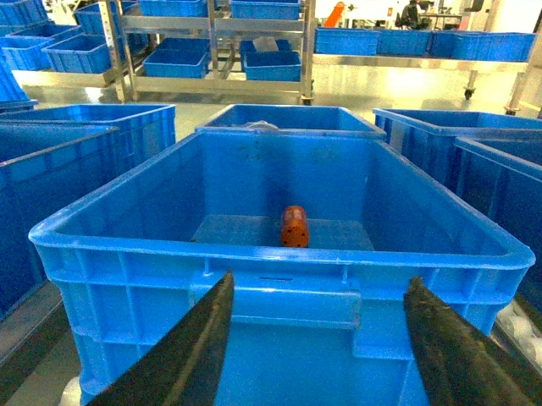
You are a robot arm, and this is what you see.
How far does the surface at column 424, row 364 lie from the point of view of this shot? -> The camera is 0.086 m from the surface at column 424, row 364.
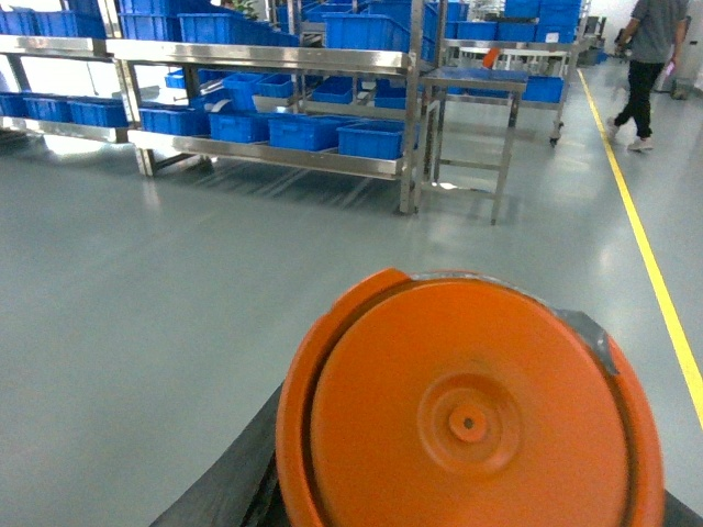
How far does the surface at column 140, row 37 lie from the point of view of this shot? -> The camera is 2.574 m from the surface at column 140, row 37.
